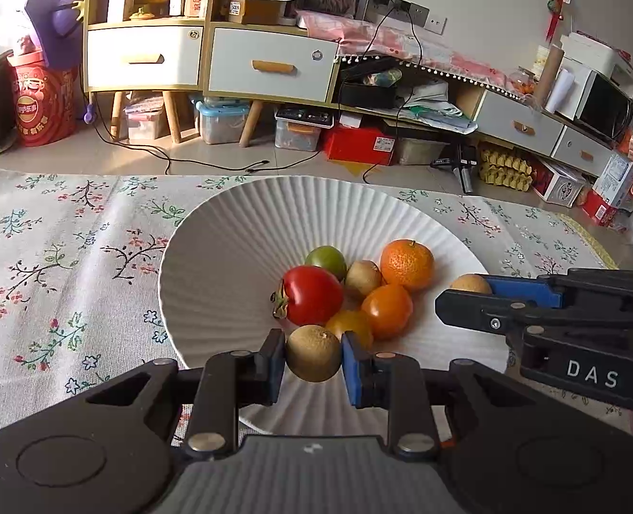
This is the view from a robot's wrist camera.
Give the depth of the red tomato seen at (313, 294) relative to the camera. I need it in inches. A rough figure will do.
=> 8
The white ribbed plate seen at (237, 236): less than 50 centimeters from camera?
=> Yes
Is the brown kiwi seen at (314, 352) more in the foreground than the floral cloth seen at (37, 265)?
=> Yes
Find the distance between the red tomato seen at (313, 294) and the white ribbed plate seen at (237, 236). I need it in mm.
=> 68
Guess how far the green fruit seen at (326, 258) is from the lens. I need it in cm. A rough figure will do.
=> 23
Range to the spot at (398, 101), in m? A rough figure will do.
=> 1.06
